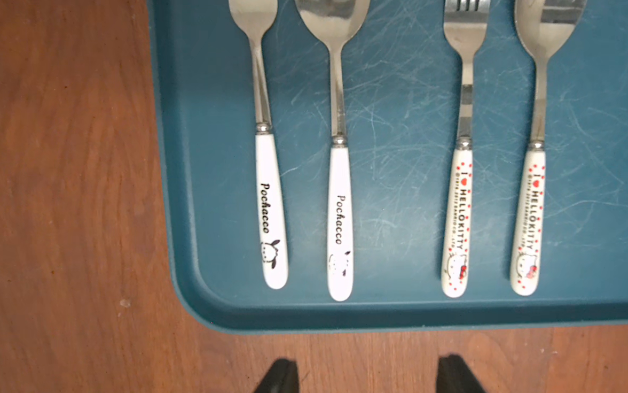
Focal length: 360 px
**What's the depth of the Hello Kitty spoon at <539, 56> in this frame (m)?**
0.168

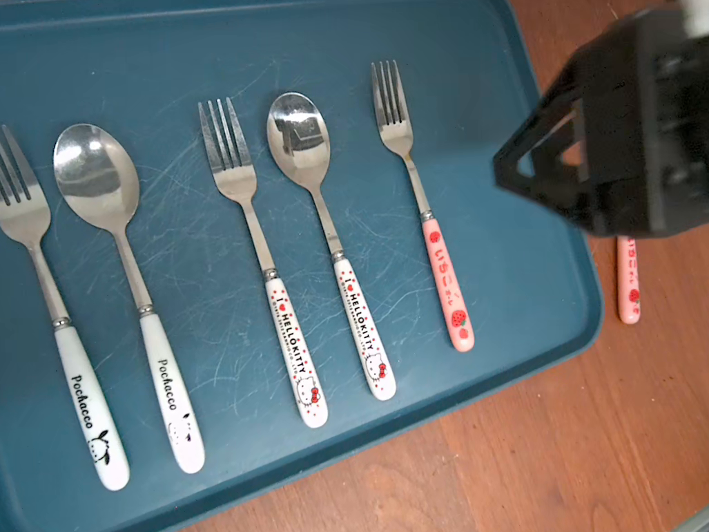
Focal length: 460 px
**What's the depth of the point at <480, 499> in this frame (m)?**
0.285

